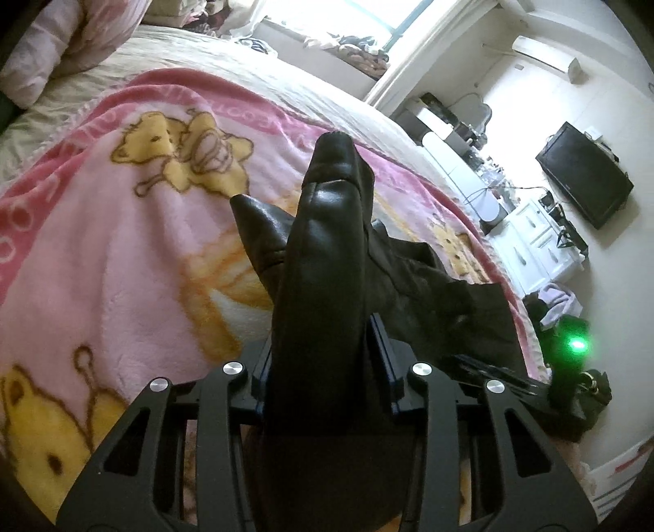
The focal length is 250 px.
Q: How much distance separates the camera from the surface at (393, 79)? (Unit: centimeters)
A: 202.3 cm
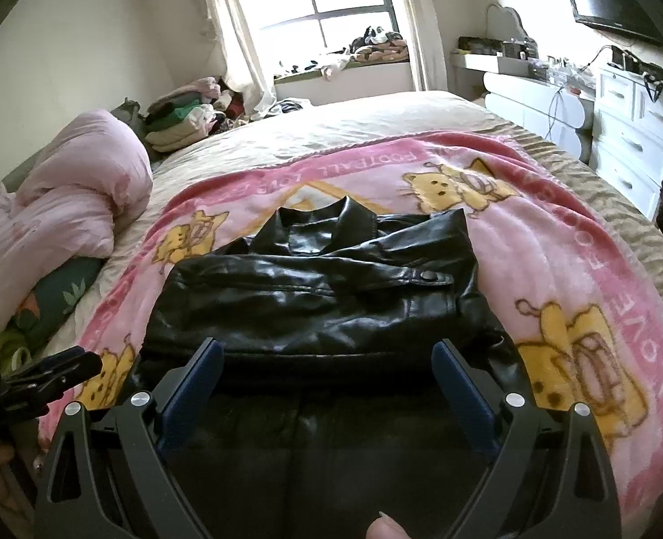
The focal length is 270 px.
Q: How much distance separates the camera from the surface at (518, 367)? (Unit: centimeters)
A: 18.3 cm
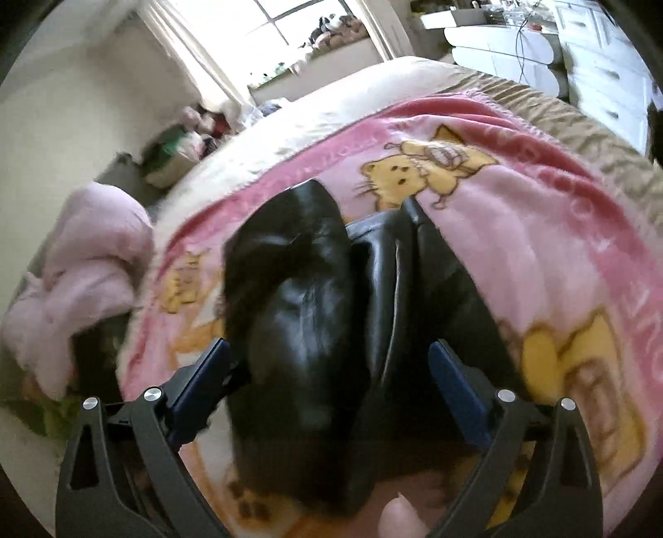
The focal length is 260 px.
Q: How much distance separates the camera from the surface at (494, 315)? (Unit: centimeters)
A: 19.0 cm
